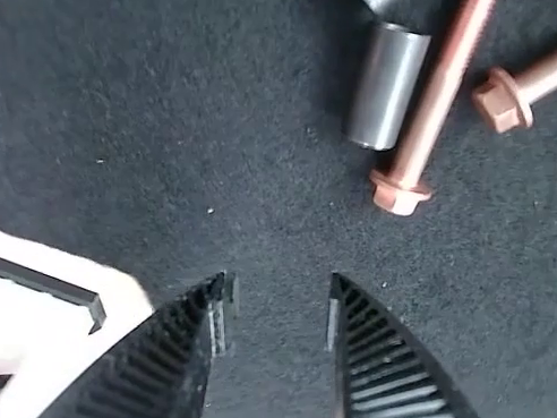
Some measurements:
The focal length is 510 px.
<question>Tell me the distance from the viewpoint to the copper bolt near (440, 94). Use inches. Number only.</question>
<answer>6.9</answer>
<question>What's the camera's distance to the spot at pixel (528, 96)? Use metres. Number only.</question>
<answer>0.174</answer>
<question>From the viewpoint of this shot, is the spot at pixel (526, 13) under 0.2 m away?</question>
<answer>yes</answer>
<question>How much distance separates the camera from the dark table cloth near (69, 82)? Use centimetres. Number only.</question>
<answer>17.7</answer>
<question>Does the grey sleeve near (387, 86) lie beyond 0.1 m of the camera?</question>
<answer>yes</answer>
